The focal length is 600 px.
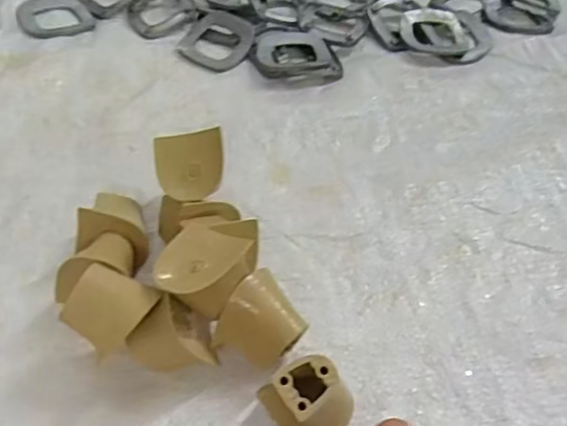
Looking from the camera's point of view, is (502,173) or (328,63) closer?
(502,173)

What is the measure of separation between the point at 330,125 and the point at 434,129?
85mm

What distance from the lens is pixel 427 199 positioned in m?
0.433

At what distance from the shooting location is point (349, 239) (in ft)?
1.342

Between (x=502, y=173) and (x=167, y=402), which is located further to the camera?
(x=502, y=173)

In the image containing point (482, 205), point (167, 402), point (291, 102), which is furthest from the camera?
point (291, 102)

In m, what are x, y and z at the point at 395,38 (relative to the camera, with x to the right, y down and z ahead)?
(0.102, -0.159, 0.551)

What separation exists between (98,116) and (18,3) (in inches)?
6.40

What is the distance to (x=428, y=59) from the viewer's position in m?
0.547

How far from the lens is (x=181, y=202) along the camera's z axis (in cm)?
37.2

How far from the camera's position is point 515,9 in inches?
23.69

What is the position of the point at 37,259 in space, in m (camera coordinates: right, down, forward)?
(-0.159, 0.030, 0.391)

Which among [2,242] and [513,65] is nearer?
[2,242]

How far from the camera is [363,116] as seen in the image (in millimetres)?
490

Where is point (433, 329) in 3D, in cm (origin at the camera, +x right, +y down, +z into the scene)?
(9.1, 7.0, 36.6)

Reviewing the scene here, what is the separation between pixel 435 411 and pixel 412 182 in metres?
0.173

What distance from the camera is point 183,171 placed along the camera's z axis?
0.383 meters

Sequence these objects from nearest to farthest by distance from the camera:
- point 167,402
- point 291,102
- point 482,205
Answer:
point 167,402
point 482,205
point 291,102

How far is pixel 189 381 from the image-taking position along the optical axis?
1.115 ft

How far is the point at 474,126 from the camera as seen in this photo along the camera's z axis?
0.490 meters

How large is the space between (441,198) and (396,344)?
0.125m

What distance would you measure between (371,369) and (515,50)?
1.158 feet

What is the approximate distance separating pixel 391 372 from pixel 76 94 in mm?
330
